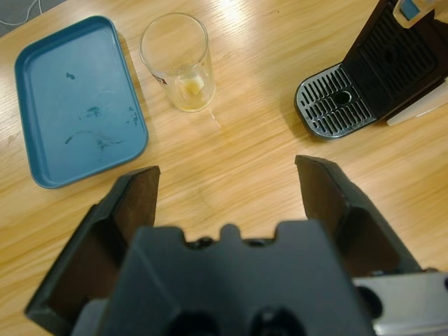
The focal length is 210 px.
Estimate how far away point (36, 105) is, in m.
0.301
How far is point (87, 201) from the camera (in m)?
0.276
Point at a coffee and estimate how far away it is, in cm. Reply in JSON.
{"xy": [193, 87], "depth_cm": 23.2}
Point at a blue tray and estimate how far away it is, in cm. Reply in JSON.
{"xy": [73, 105], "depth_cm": 29.6}
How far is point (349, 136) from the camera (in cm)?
26.3
